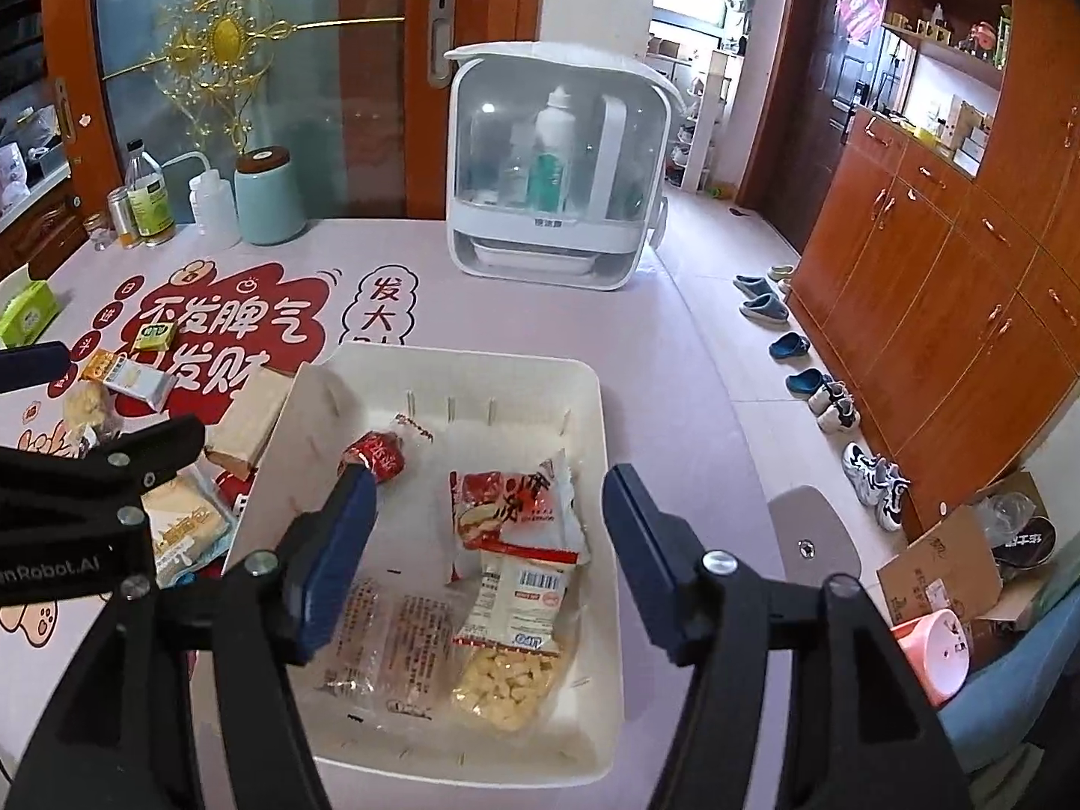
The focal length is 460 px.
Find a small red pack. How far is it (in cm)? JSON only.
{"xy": [379, 455], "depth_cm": 35.1}
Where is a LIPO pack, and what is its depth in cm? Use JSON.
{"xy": [518, 594], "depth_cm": 26.4}
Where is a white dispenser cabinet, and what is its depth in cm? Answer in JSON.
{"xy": [555, 167], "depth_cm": 49.7}
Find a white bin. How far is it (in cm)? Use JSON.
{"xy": [596, 406], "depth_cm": 34.2}
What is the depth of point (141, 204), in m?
0.569
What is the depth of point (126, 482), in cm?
9.4
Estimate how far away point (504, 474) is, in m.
0.334
